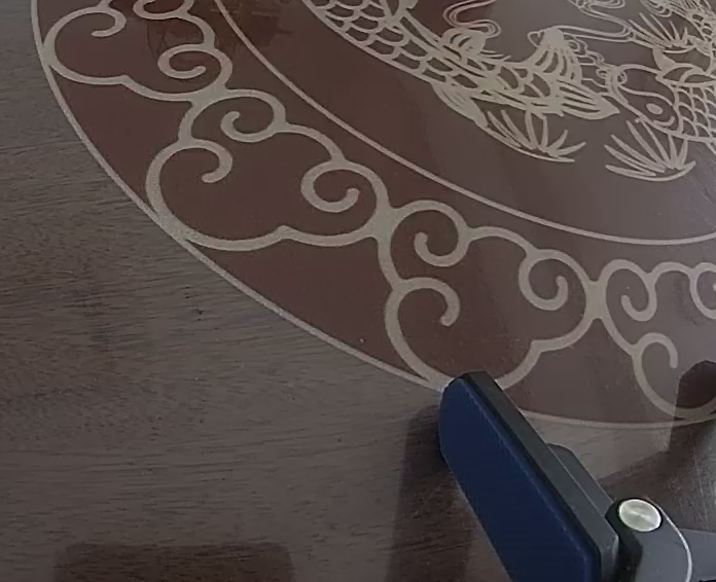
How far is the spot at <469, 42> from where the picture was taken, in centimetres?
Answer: 18.6 centimetres
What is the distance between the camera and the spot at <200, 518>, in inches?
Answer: 4.2 inches
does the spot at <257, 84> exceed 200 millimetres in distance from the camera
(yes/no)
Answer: no
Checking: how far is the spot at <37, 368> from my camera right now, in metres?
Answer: 0.110 metres
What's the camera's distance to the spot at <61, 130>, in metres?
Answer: 0.136 metres
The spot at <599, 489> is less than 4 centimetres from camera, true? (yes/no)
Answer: no
